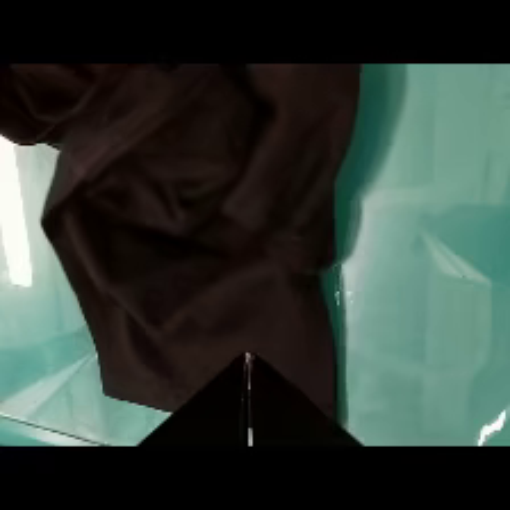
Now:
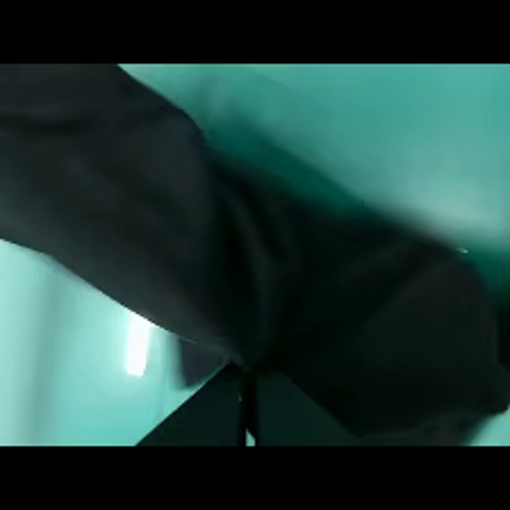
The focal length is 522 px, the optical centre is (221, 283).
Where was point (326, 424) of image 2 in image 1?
on the gripper
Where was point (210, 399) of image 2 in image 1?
on the gripper
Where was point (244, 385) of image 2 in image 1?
on the gripper
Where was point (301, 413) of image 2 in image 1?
on the gripper
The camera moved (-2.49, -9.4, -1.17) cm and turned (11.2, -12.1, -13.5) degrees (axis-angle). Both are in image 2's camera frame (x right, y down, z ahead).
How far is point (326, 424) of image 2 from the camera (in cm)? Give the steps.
Match in image 1: it moves with the camera, so can't triangulate
Depth ≈ 11.5 cm
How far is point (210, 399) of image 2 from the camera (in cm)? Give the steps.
Match in image 1: it moves with the camera, so can't triangulate
Depth ≈ 13.1 cm
